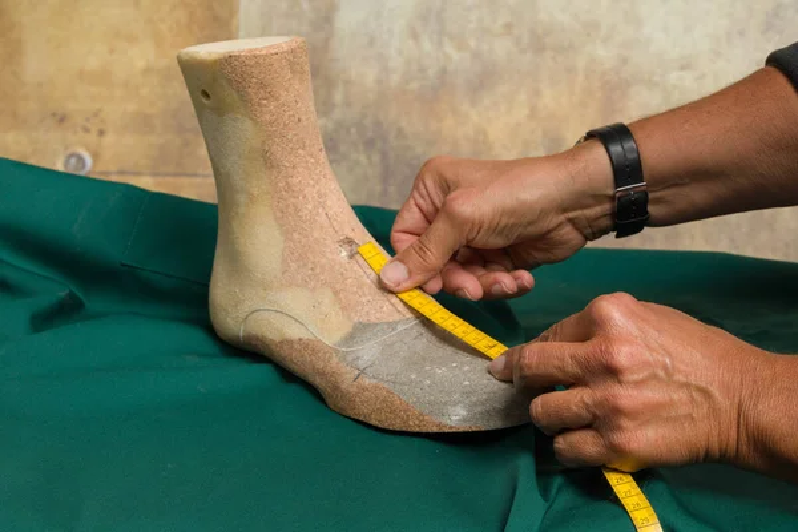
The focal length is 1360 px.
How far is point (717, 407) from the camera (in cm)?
68.5
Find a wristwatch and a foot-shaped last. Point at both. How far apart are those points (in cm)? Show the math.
Wristwatch: pixel (624, 177), depth ~ 87.5 cm
Foot-shaped last: pixel (317, 258), depth ~ 81.6 cm
Difference across the image ~ 20.1 cm
Depth difference = 87.5 - 81.6 = 5.9 cm
Distance = sqrt(difference across the image**2 + depth difference**2) = sqrt(20.1**2 + 5.9**2) = 20.9 cm
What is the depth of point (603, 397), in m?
0.681
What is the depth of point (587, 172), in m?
0.871
